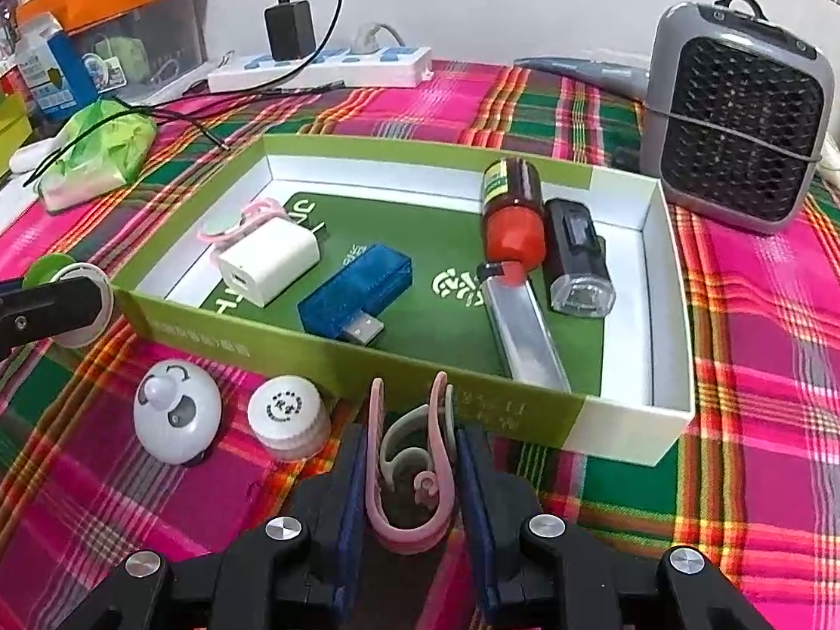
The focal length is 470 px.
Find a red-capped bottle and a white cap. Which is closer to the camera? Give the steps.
Red-capped bottle: at (514, 212), depth ≈ 20.4 cm
White cap: at (287, 416), depth ≈ 15.1 cm
Comparison: 15.1 < 20.4
Closer to the camera: white cap
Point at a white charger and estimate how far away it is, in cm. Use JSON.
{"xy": [268, 259], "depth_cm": 20.3}
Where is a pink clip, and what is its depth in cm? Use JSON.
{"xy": [411, 539], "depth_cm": 9.7}
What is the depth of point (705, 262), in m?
0.220
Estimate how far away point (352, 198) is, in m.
0.268
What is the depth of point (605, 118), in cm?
35.4
